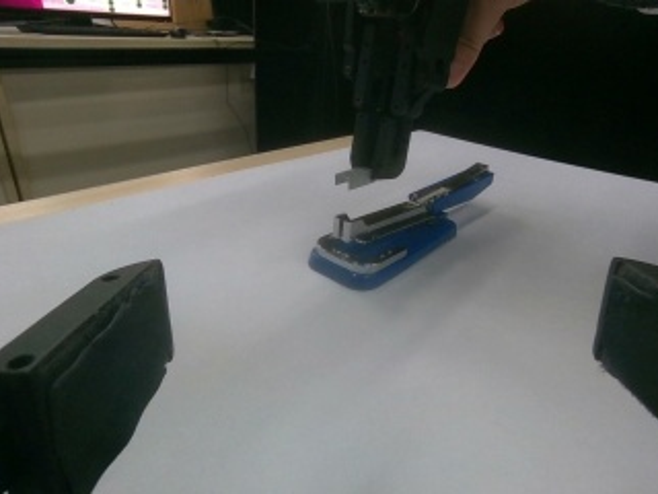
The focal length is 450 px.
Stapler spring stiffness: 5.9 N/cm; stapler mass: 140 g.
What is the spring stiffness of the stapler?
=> The stapler's spring stiffness is 5.9 N/cm.
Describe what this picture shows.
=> A blue stapler lies open on a white surface, with a black gripper holding a small metallic piece above it and two dark gripper fingers at the edges of the view.
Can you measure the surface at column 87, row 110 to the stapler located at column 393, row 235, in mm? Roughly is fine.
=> 1404 mm
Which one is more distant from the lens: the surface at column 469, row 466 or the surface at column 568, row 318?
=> The surface at column 568, row 318
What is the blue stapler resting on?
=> A white tabletop surface
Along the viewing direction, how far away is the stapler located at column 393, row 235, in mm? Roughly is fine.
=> 320 mm
